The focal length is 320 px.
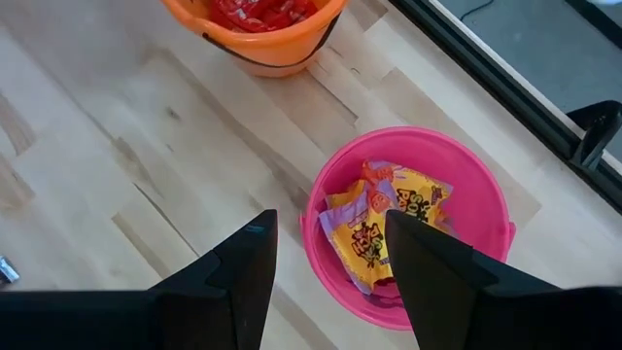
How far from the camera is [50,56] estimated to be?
37.2 centimetres

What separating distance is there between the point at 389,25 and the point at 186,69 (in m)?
0.243

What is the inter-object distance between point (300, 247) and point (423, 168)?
0.493ft

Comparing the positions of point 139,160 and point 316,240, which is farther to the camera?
point 139,160

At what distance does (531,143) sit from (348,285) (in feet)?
0.866

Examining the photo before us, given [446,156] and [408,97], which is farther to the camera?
[408,97]

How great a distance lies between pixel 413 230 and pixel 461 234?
214 mm

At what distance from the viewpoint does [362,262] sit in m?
0.265

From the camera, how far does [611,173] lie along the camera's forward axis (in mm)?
326

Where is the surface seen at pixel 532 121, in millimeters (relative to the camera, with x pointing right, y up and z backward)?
(242, 56, -340)

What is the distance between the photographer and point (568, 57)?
1.231 metres

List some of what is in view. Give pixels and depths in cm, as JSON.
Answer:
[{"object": "pink bucket", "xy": [473, 202], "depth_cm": 25.4}]

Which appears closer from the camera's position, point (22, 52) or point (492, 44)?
point (22, 52)

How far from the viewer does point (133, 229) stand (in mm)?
343

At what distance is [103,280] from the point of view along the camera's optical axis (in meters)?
0.337

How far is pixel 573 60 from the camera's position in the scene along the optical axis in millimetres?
1228

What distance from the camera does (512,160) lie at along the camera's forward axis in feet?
1.138

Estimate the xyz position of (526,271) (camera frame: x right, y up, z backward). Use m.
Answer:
(0.230, -0.105, -0.332)
